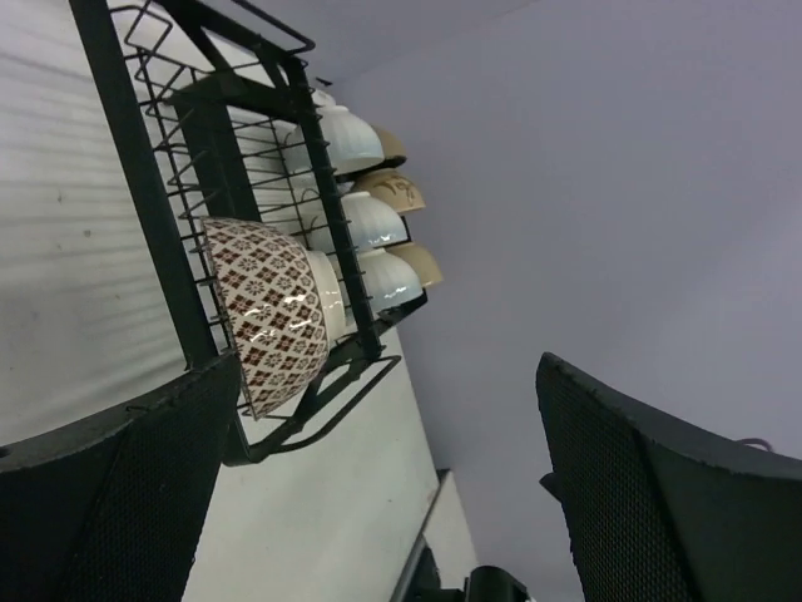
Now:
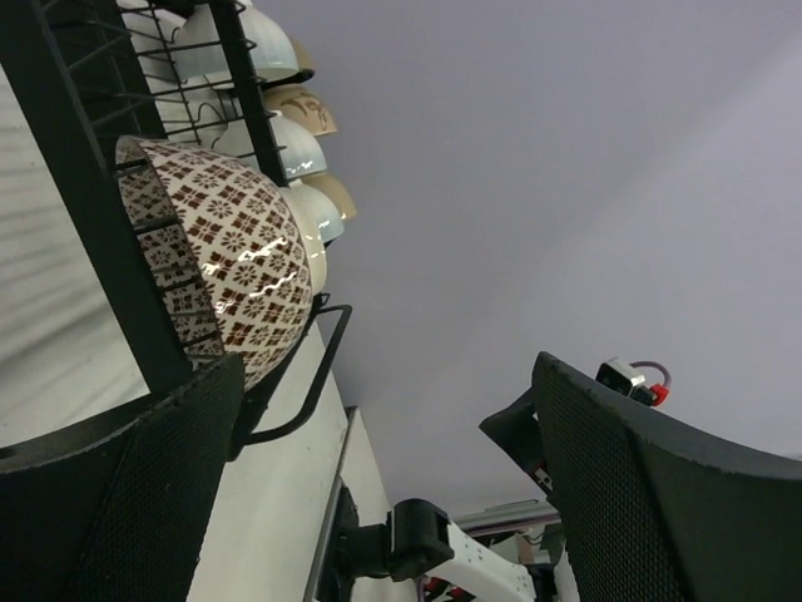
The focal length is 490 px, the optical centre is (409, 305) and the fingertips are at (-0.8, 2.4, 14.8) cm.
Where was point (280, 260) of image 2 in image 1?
[293, 303]
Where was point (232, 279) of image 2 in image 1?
[250, 314]
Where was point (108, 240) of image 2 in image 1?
[179, 292]
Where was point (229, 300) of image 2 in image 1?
[247, 330]
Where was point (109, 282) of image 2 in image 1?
[180, 327]
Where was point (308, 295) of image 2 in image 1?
[322, 333]
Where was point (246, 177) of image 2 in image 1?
[275, 242]
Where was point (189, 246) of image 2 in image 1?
[221, 290]
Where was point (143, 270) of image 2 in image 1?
[199, 310]
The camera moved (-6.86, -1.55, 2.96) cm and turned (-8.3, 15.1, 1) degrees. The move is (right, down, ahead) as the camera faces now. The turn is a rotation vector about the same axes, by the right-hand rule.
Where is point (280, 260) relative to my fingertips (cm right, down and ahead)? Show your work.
Same point in image 1: (293, 303)
Lens distortion: small
With the camera's turn undone = (293, 303) rotated by (8.3, -15.1, -1) degrees = (141, 230)
Shift in x = 141 − 280 = -139 px
Pixels from centre = 141 − 409 = -268 px
Depth = (focal length × move right − pixels from centre × move ahead) / shift = (490 × (-6.86) − (-268) × 2.96) / (-139) = (-3361.4 − (-793.28)) / (-139) = -2568.12 / (-139) = 18.5 cm
Right of the camera = (x − centre x) × depth / focal length = (280 − 409) × 18.5 / 490 = -4.9 cm
Down from the camera = (y − centre y) × depth / focal length = (260 − 305) × 18.5 / 490 = -1.7 cm
From the fingertips = (right, down, depth) − fingertips = (-4.9, -1.7, 18.5) − (-0.8, 2.4, 14.8) = (-4.1, -4.1, 3.7) cm
Between the fingers? no
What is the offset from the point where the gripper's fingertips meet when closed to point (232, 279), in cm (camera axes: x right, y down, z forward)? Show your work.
Same point in image 1: (250, 314)
Lens distortion: small
With the camera's turn undone = (250, 314) rotated by (8.3, -15.1, -1) degrees = (87, 243)
Shift in x = 87 − 232 = -145 px
Pixels from centre = 87 − 409 = -322 px
Depth = (focal length × move right − pixels from centre × move ahead) / shift = (490 × (-6.86) − (-322) × 2.96) / (-145) = (-3361.4 − (-953.12)) / (-145) = -2408.28 / (-145) = 16.6 cm
Right of the camera = (x − centre x) × depth / focal length = (232 − 409) × 16.6 / 490 = -6.0 cm
Down from the camera = (y − centre y) × depth / focal length = (279 − 305) × 16.6 / 490 = -0.9 cm
From the fingertips = (right, down, depth) − fingertips = (-6.0, -0.9, 16.6) − (-0.8, 2.4, 14.8) = (-5.2, -3.3, 1.8) cm
Between the fingers? no
